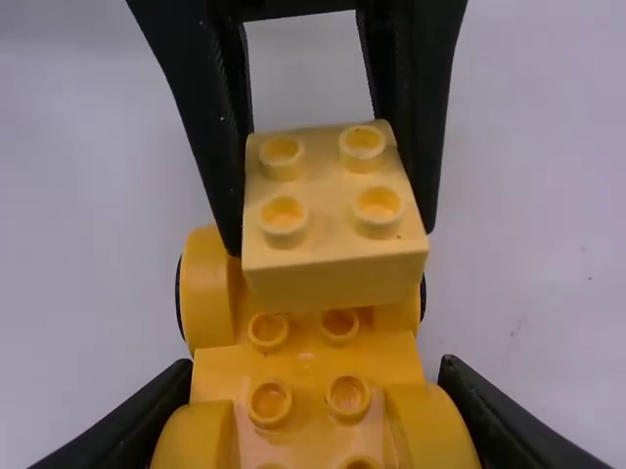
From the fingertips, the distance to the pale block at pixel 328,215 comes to 46 mm.
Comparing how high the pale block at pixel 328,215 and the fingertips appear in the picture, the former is higher.
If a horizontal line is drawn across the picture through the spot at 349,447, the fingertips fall above it.
